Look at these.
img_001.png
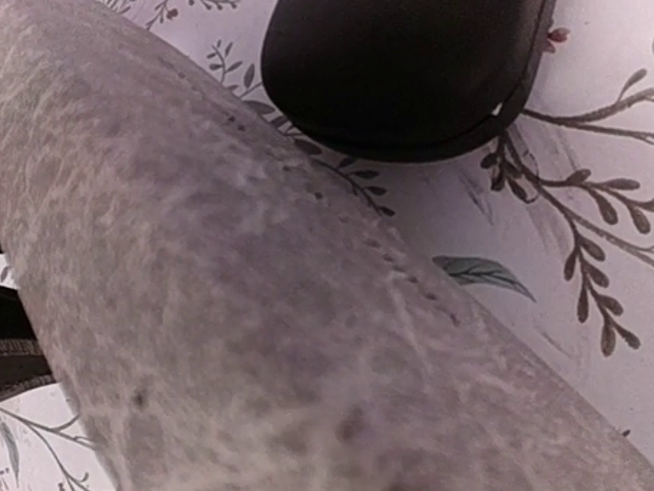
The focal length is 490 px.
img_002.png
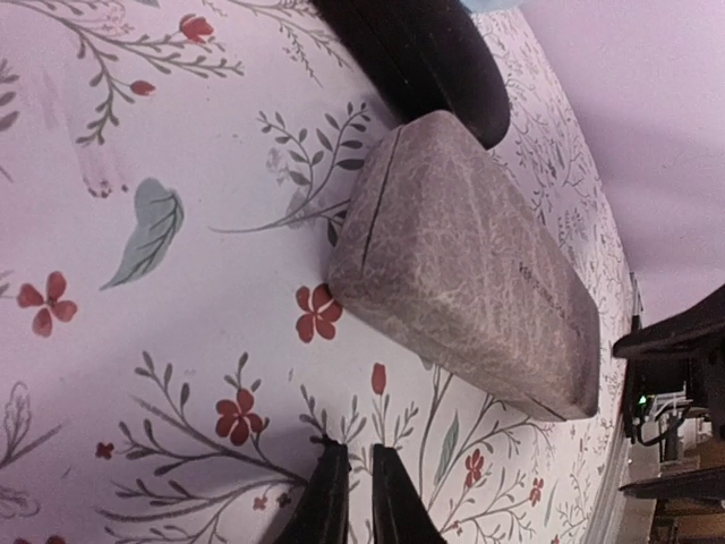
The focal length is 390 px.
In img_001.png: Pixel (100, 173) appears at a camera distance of 1.2 inches.
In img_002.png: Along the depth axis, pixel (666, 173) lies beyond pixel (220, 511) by 14.8 inches.
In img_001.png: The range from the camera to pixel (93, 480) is 5.3 inches.
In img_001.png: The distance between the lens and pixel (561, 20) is 4.1 inches.
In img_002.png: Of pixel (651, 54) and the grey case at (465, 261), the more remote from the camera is pixel (651, 54).
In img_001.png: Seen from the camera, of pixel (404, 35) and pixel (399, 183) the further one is pixel (399, 183).
